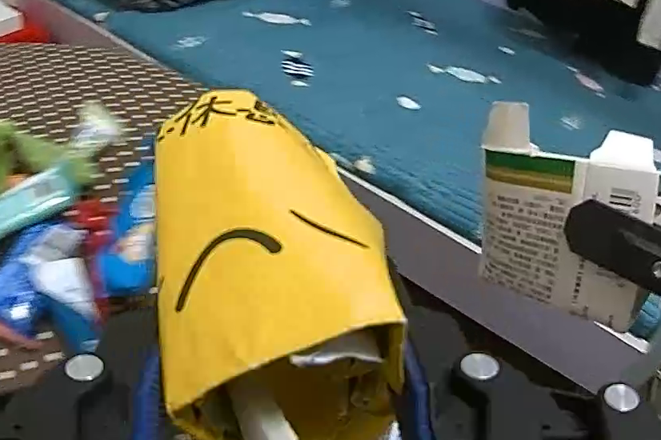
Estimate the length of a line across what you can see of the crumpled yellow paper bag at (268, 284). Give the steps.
Real size ≈ 4.6 cm
Endpoints: (156, 292), (393, 276)
Size in the image = sqrt((393 - 156)^2 + (292 - 276)^2) = 238 px
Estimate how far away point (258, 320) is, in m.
0.075
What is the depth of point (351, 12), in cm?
137.4
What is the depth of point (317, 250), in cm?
8.6
